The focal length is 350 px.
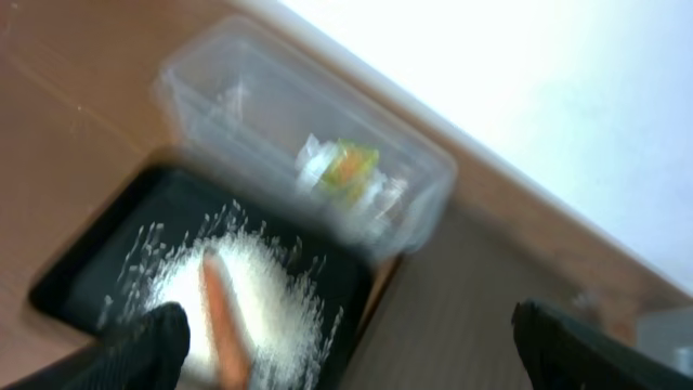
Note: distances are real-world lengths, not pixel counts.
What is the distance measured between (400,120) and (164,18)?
0.369 meters

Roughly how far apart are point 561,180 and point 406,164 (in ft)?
0.960

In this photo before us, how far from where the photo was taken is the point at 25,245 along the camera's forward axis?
0.322m

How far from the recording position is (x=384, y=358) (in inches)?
15.10

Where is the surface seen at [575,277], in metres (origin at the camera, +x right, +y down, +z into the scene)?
(0.343, 0.125, 0.528)

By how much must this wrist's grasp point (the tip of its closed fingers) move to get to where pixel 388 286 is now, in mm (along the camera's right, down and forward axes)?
(48, 75, 326)

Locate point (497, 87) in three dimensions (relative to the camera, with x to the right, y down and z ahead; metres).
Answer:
(0.216, -0.157, 0.508)

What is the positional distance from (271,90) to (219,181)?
0.145 meters

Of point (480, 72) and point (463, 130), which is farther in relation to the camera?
point (463, 130)

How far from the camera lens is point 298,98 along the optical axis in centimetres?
45.4

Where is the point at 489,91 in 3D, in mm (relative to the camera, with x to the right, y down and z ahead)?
(208, -154, 518)

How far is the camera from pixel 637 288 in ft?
1.854

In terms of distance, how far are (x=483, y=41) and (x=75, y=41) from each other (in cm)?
52.1

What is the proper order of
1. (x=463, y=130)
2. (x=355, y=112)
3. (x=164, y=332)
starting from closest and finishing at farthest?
(x=164, y=332)
(x=355, y=112)
(x=463, y=130)

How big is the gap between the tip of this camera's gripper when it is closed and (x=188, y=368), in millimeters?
295

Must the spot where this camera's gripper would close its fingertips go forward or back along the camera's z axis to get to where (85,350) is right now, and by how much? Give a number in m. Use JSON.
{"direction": "back", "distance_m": 0.026}

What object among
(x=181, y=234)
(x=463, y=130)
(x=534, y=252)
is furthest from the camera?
(x=463, y=130)

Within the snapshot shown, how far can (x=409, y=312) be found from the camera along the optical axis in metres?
0.416

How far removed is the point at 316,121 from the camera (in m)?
0.462

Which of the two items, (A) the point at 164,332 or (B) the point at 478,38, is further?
(B) the point at 478,38

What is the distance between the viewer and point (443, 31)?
49.1 cm

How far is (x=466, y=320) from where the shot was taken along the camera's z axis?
0.437 m

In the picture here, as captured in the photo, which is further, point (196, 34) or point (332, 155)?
point (196, 34)

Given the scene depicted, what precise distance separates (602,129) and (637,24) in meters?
0.138

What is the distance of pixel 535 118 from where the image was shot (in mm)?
512

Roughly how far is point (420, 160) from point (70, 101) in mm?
410

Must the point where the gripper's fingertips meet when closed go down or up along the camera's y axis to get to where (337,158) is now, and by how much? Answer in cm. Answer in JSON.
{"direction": "up", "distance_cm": 7.6}
